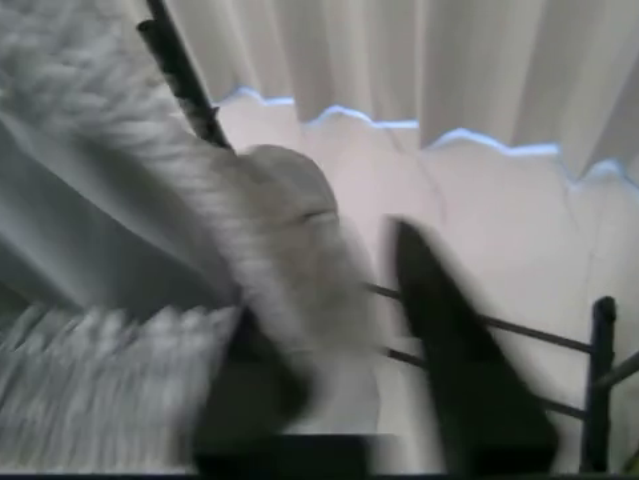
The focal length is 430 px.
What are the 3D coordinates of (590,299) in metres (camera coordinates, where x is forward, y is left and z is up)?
(0.999, -0.620, -0.136)

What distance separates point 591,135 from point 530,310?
455 millimetres

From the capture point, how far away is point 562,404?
2.916 ft

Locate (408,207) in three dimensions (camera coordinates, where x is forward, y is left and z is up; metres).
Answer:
(1.219, -0.245, 0.091)

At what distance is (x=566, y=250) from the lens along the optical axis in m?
1.074

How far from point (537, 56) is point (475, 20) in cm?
16.5

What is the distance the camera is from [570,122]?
1.120 metres

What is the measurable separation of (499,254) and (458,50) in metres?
0.522

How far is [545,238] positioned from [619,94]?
35.8 centimetres

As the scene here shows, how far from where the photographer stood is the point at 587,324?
38.14 inches

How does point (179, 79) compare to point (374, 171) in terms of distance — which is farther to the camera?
point (374, 171)

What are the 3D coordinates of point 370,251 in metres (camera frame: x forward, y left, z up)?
(1.141, -0.132, -0.029)

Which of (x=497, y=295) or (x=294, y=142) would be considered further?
(x=294, y=142)

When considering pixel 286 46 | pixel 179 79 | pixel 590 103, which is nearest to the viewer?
pixel 179 79

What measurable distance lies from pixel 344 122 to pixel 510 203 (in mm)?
586

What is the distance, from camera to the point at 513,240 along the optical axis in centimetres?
111.0

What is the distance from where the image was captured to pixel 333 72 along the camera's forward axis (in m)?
1.355

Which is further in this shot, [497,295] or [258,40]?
[258,40]

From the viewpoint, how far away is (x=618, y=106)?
0.966 metres

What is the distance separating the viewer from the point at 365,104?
1.390 metres

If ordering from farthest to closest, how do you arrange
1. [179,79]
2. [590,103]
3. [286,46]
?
[286,46] > [590,103] > [179,79]

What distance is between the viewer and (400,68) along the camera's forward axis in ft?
4.024

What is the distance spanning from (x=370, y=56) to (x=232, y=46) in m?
0.497
